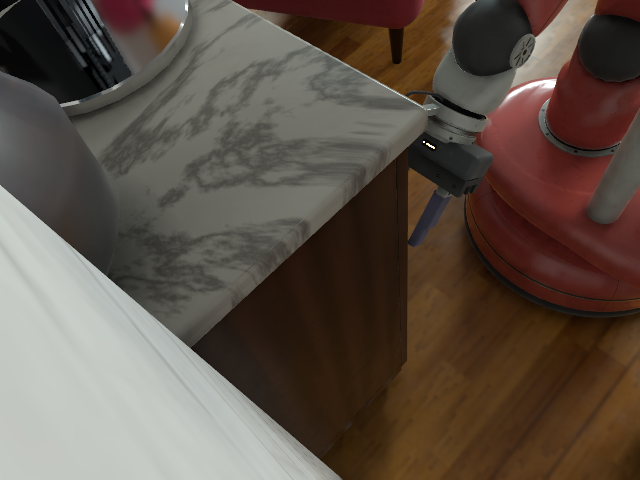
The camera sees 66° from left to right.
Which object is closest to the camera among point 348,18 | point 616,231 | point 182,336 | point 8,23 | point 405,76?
point 182,336

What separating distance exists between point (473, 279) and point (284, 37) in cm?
77.6

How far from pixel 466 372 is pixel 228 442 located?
937 mm

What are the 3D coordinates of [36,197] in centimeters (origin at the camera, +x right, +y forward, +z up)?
(-13.6, 23.7, 2.0)

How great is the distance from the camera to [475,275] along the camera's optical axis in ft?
3.57

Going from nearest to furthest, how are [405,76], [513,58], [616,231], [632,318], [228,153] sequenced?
[228,153]
[513,58]
[616,231]
[632,318]
[405,76]

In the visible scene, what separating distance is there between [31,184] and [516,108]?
91.3 cm

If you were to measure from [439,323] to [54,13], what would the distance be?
0.86 metres

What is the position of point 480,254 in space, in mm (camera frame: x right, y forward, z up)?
(347, 1067, -31)

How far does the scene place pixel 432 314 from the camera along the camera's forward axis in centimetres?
105.6

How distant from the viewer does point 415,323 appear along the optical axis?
105.2cm

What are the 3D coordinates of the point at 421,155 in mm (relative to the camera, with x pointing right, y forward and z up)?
(110, 538, 92)

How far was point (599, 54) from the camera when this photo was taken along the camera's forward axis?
73.9cm

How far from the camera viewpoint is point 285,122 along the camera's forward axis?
1.318ft

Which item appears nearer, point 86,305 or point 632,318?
point 86,305

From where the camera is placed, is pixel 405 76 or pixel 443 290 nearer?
pixel 443 290

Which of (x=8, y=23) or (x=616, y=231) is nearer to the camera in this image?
(x=8, y=23)

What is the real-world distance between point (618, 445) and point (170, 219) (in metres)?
0.91

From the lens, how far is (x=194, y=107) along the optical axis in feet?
1.40

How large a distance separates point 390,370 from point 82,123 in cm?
65.3

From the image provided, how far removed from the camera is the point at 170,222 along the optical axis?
0.37 meters

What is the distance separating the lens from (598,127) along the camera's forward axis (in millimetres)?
824

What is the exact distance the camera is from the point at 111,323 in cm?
12.1
